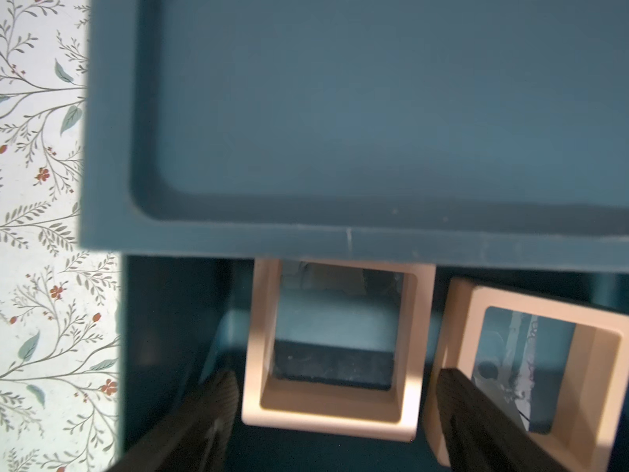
Euclidean distance to the beige box at <580, 438> from fingertips ... 4 inches.
